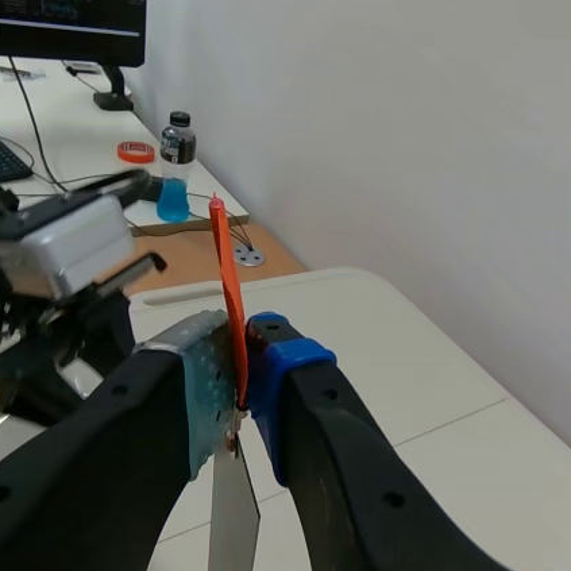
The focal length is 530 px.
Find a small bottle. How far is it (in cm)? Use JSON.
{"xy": [177, 141], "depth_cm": 100.9}
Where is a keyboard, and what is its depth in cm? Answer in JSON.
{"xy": [6, 168], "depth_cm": 112.5}
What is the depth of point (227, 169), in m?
1.280
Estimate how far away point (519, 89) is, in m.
0.633
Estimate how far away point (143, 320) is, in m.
0.553
